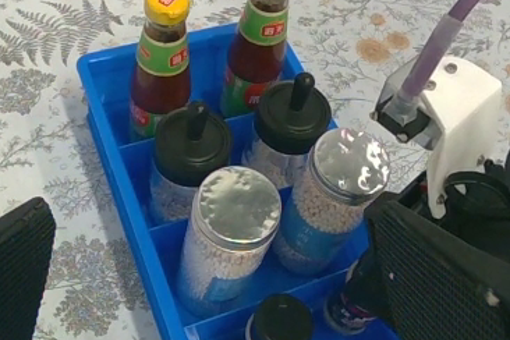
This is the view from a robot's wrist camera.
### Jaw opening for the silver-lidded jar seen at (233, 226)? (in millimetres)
56 mm.

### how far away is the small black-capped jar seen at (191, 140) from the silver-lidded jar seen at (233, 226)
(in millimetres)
98 mm.

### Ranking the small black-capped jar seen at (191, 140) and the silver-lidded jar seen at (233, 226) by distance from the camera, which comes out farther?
The small black-capped jar.

